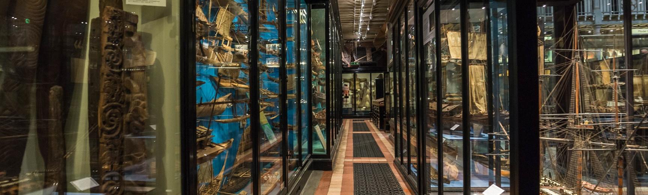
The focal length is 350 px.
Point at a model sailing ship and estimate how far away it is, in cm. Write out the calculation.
Position in the image: (475, 109)
Endpoints: (455, 24), (474, 174)
Apparent size = √((474 - 455)² + (174 - 24)²) = 151 px
True size ≈ 150.0 cm
Distance = focal length · true size / apparent size = 350 · 150.0 / 151 = 347.7 cm
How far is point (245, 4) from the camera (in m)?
3.660
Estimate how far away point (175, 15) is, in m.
2.595
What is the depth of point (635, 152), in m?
2.874
